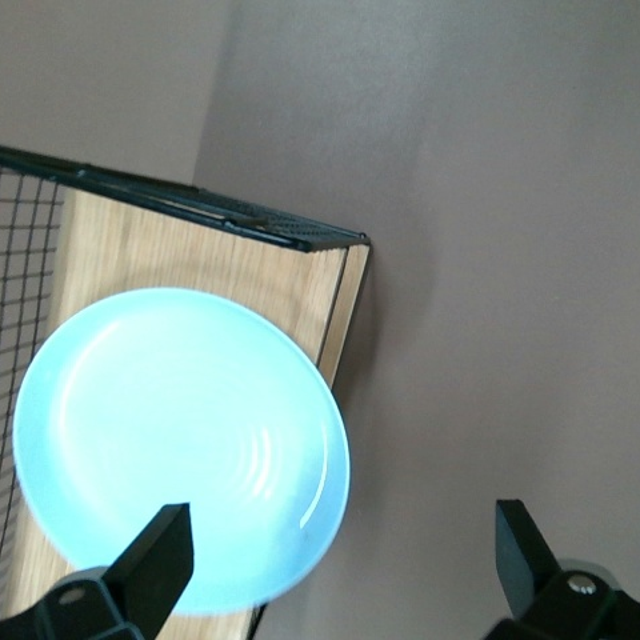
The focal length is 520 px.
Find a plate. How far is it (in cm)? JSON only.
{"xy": [166, 396], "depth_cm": 27.7}
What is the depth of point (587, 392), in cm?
43.6
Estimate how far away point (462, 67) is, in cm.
39.6
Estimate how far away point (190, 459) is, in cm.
28.3
